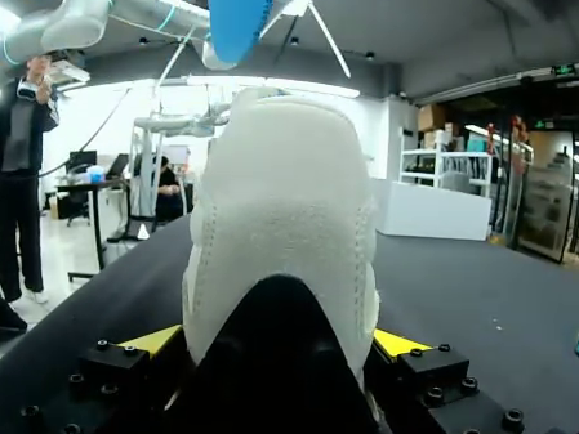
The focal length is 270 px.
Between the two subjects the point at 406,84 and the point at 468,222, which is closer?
the point at 468,222

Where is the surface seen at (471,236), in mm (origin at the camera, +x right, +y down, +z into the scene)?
(407, 36, 512)

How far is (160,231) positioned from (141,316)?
26.0cm

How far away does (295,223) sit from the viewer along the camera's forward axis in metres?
0.07

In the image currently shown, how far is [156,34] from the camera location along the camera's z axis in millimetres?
3580

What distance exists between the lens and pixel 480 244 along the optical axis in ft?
1.58

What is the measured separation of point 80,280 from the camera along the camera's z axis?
5.351 ft

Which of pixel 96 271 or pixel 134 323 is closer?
pixel 134 323

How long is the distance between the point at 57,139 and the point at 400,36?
21.523 feet

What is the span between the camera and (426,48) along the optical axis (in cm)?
355.2

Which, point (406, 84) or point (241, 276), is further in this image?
point (406, 84)

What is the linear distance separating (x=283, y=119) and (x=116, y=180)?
218.7 centimetres

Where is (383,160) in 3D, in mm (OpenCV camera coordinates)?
(1778, -1086, 4884)

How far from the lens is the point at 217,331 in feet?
0.23

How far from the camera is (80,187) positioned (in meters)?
1.41

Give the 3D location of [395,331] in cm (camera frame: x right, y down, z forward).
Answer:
(7.5, 7.8, 16.8)

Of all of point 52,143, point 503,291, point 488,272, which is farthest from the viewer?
point 52,143

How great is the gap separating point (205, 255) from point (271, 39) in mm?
5201

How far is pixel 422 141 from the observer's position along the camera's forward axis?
15.503 feet

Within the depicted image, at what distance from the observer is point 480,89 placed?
3.17 m

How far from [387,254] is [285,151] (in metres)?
0.33

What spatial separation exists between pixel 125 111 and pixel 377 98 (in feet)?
15.54

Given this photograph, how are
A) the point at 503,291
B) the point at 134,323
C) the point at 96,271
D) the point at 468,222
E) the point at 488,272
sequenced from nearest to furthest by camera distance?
the point at 134,323, the point at 503,291, the point at 488,272, the point at 468,222, the point at 96,271
